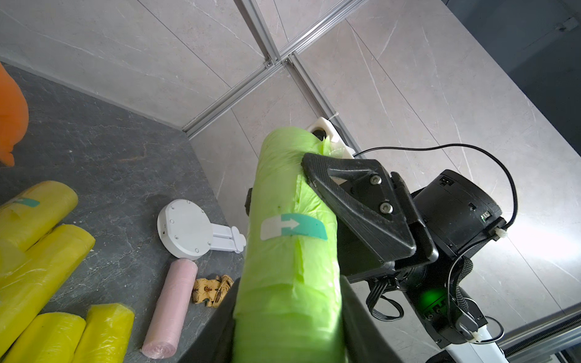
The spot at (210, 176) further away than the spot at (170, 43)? Yes
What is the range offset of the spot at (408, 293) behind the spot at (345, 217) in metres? About 0.109 m.
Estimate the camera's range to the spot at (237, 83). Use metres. Looks like 0.736 m.
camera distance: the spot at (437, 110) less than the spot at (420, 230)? No
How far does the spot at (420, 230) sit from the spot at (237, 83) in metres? Somewhere around 0.758 m.
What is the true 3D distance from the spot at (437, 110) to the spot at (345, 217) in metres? I get 0.704 m.
